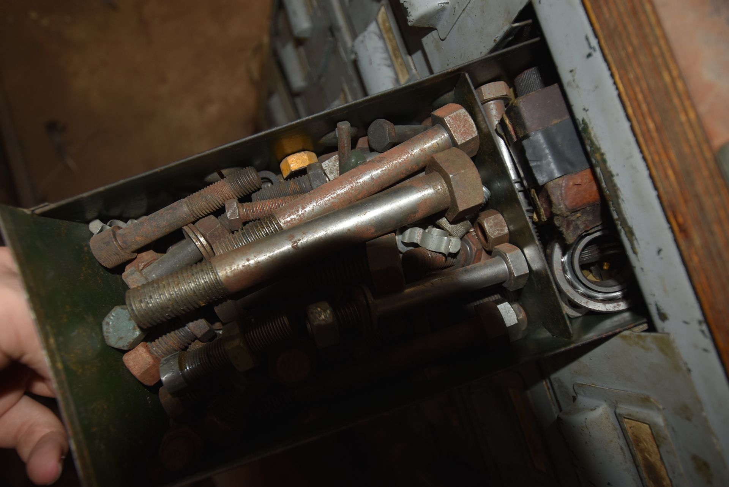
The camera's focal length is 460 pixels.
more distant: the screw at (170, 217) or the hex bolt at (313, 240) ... The screw.
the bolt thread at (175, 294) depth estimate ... 0.214 meters.
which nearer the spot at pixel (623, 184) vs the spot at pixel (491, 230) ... The spot at pixel (623, 184).
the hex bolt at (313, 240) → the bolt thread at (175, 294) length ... 0.070 meters.
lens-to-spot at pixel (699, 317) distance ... 0.168 meters.
